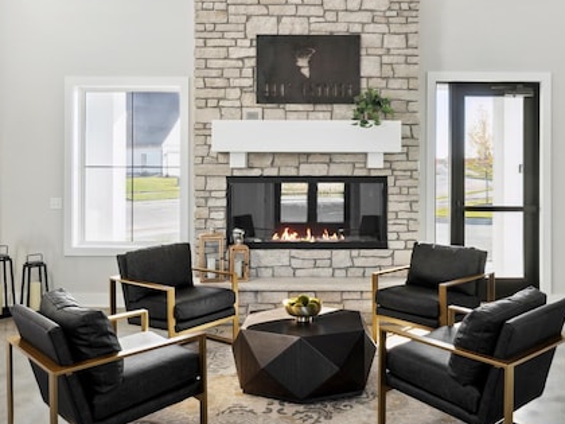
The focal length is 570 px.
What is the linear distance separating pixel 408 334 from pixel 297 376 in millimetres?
818

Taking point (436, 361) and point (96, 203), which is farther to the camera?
point (96, 203)

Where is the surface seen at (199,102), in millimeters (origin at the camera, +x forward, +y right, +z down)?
(5791, -839, -1114)

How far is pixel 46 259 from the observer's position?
6162 mm

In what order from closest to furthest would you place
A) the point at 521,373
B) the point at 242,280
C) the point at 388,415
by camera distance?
the point at 521,373
the point at 388,415
the point at 242,280

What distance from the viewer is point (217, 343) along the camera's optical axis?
15.9 ft

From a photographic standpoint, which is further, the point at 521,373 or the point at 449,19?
the point at 449,19

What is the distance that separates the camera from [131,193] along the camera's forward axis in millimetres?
6292

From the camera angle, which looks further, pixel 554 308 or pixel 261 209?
pixel 261 209

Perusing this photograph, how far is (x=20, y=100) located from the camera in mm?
6048

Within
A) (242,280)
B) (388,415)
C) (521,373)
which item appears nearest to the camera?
(521,373)

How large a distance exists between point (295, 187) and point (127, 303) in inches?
84.2

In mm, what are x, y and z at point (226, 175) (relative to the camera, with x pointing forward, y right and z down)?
(5878, -570, -378)

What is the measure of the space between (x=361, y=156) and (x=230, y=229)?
1547 mm

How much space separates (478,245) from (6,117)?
518 centimetres

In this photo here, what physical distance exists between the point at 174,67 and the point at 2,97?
1.82 m

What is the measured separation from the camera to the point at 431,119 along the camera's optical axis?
5.91 meters

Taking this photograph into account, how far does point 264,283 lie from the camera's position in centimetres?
562

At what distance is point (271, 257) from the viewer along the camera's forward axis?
5.89m

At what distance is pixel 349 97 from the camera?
5.73 metres

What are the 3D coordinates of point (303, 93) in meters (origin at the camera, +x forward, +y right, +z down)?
(5.75, 0.22, -1.21)

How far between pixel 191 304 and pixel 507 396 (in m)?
2.53

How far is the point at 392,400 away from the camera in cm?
364
